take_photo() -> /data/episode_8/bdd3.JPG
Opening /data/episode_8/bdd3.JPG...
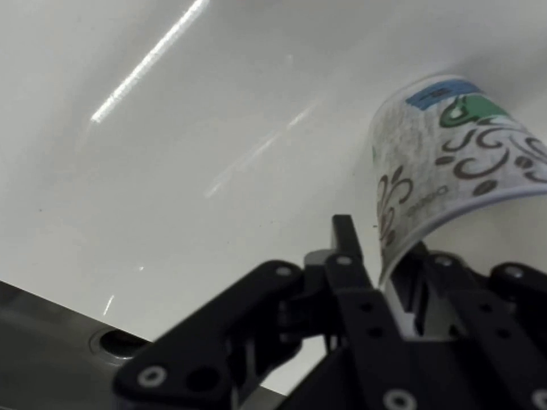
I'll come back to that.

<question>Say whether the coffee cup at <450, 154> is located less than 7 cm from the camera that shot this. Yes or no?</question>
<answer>no</answer>
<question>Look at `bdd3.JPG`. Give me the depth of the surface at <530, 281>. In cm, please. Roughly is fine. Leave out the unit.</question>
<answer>11</answer>
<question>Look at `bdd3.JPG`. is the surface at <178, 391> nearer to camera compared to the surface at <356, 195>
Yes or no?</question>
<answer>yes</answer>
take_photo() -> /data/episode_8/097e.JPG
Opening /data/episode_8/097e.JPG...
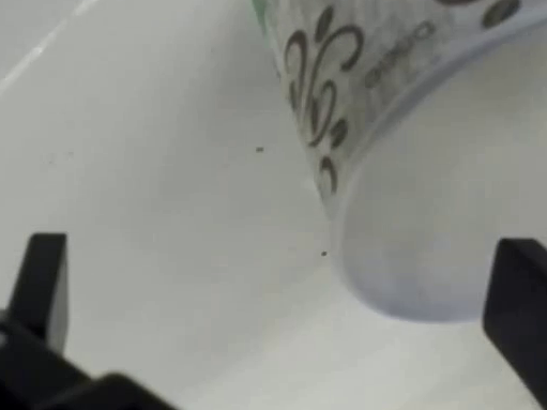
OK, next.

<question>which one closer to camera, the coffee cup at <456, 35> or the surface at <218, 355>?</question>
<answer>coffee cup at <456, 35></answer>
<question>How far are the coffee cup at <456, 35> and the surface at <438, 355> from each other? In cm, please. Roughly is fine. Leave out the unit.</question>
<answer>31</answer>
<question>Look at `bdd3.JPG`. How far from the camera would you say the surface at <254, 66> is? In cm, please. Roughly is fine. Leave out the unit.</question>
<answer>21</answer>
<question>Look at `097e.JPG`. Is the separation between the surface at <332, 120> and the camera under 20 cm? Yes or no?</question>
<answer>yes</answer>
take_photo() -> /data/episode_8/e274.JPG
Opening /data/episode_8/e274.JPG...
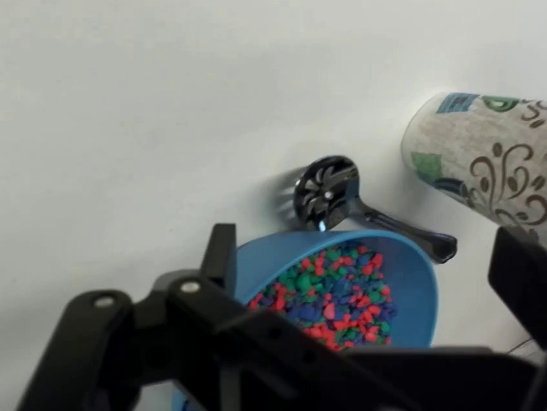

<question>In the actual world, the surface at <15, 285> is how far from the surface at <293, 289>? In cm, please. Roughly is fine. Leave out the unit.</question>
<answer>13</answer>
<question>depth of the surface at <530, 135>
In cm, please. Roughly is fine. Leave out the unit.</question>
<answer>25</answer>
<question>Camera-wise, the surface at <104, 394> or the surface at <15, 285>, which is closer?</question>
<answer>surface at <104, 394></answer>
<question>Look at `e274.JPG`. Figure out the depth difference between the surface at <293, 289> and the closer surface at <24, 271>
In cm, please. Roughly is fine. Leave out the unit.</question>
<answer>4</answer>
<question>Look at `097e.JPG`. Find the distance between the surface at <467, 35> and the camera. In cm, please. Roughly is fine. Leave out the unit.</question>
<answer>15</answer>
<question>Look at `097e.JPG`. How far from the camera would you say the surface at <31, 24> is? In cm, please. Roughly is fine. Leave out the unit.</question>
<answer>23</answer>
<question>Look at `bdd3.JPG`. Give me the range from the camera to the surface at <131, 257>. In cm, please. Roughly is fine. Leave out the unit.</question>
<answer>29</answer>
